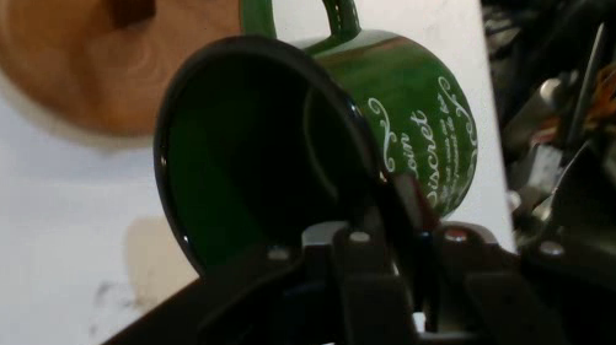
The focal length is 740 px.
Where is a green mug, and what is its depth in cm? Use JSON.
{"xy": [277, 131], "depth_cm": 25.2}
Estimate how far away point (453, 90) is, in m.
0.226
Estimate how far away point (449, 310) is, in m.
0.125
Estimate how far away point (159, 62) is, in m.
0.387
